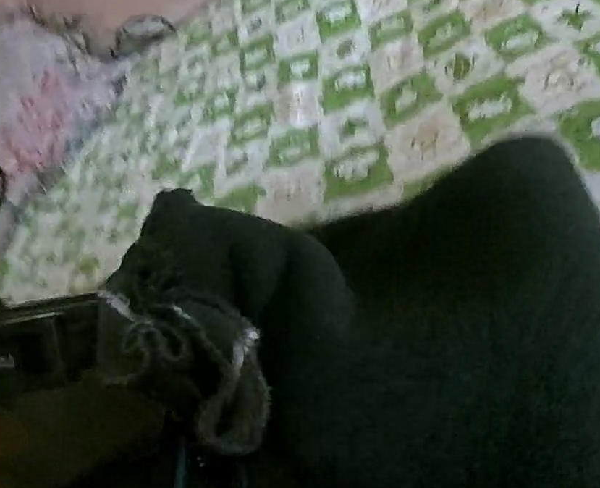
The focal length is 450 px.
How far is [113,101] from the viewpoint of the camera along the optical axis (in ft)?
1.726

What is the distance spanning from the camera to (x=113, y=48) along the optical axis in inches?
22.08

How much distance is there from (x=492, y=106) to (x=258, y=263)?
15.2 centimetres

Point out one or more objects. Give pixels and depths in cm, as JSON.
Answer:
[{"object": "printed cotton bedspread", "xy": [500, 11], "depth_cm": 23.9}, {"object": "bed", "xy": [464, 19], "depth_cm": 25.8}]

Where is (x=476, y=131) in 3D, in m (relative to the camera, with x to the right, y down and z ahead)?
(0.086, -0.055, 0.197)

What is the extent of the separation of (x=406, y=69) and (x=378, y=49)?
47 millimetres

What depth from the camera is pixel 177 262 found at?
12.0 cm

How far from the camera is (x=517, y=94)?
0.634ft

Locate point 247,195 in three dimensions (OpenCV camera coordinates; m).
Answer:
(-0.032, -0.030, 0.275)

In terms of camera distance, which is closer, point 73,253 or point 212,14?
point 73,253

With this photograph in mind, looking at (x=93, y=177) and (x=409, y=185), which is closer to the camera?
(x=409, y=185)

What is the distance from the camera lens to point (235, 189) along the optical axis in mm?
285

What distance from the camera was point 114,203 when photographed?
1.254 ft

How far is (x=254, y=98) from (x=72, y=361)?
29.0 cm

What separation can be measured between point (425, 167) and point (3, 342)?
0.185 m

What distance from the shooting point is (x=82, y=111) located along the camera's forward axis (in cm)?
51.9

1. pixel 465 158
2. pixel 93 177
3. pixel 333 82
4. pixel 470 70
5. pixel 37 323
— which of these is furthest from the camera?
pixel 93 177

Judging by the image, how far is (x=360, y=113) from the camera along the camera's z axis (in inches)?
10.57
